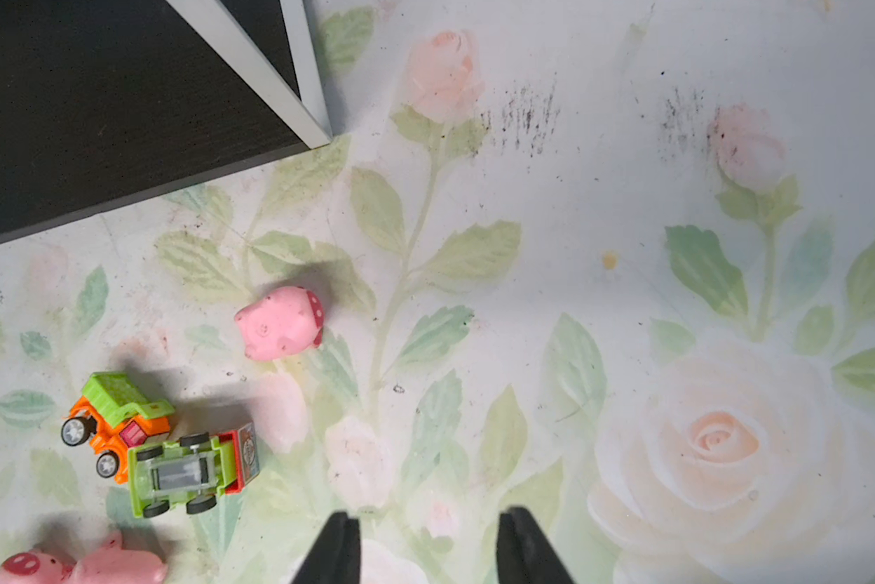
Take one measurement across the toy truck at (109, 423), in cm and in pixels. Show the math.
Real size ≈ 3.9 cm
Opposite edges: (77, 403), (142, 444)
Size in the image = √((142 − 77)² + (444 − 403)²) = 77 px
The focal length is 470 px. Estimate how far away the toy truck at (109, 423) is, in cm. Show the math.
Distance = focal length × real size / size in the image = 470 × 3.9 / 77 = 23.8 cm
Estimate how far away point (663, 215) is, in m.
0.243
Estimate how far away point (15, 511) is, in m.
0.260
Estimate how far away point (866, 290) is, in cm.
23.1
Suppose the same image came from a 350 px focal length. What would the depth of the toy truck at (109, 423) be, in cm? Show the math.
Distance = focal length × real size / size in the image = 350 × 3.9 / 77 = 17.7 cm
